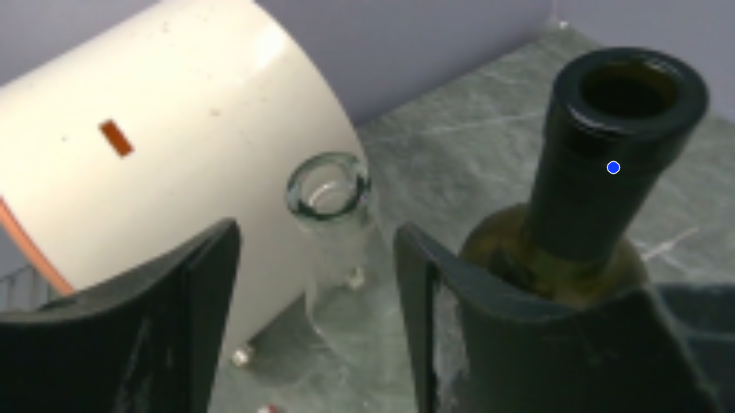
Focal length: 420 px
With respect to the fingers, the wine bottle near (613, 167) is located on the right.
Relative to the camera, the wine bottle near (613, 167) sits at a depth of 9.4 cm.
